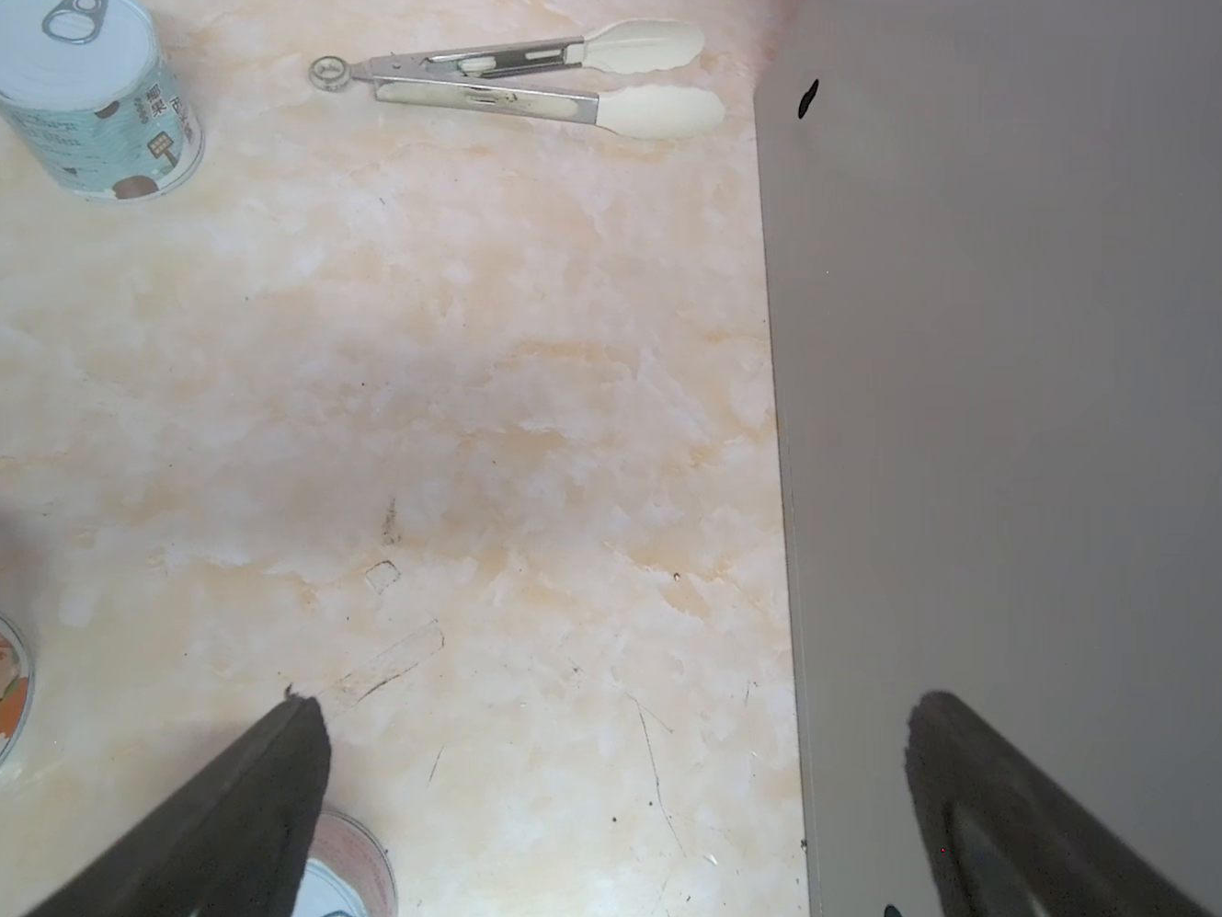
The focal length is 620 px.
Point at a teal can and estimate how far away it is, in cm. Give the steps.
Location: (59, 44)
Edges: (22, 138), (153, 30)
Size in pixels = √((153 − 22)² + (138 − 30)²) = 170 px
Physical size ≈ 7.3 cm
Distance from the camera = focal length × physical size / size in pixels = 620 × 7.3 / 170 = 26.6 cm
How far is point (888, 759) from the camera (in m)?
0.241
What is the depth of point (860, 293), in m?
0.300
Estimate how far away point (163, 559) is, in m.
0.263
